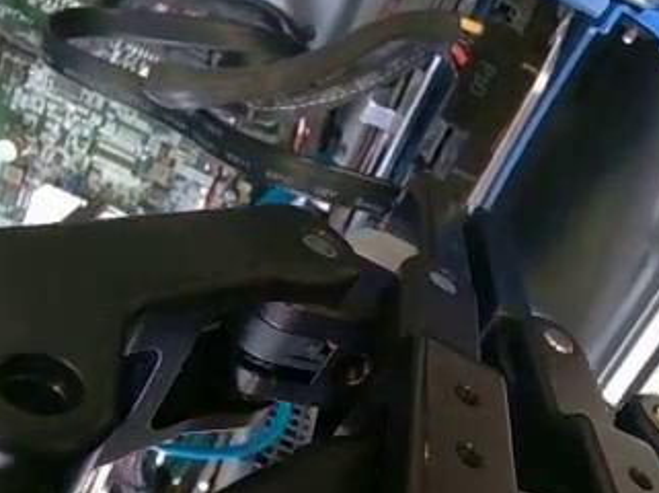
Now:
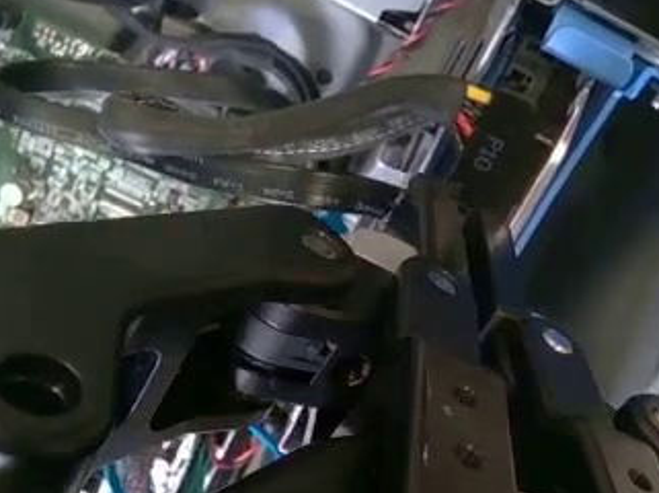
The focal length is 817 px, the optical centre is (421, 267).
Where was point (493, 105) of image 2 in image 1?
[485, 35]
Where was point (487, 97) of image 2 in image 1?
[479, 28]
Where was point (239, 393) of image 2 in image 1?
on the gripper
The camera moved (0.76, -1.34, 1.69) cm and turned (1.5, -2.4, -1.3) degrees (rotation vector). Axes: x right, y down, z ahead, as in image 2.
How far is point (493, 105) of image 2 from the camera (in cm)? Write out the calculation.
Match in image 1: (485, 35)
Lens distortion: small
With the camera's turn undone = (485, 35) rotated by (-1.5, 2.4, 1.3) degrees = (524, 59)
Parallax in y = 59 − 105 = -46 px
Pixels from centre = 59 − 267 = -208 px
Depth = (focal length × move down − pixels from centre × move ahead) ÷ parallax = (817 × (-1.34) − (-208) × 1.69) ÷ (-46) = (-1094.78 − (-351.52)) ÷ (-46) = -743.26 ÷ (-46) = 16.2 cm
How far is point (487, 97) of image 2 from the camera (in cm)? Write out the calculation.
Match in image 1: (479, 28)
Lens distortion: small
With the camera's turn undone = (479, 28) rotated by (-1.5, 2.4, 1.3) degrees = (518, 52)
Parallax in y = 52 − 97 = -45 px
Pixels from centre = 52 − 267 = -215 px
Depth = (focal length × move down − pixels from centre × move ahead) ÷ parallax = (817 × (-1.34) − (-215) × 1.69) ÷ (-45) = (-1094.78 − (-363.35)) ÷ (-45) = -731.43 ÷ (-45) = 16.3 cm
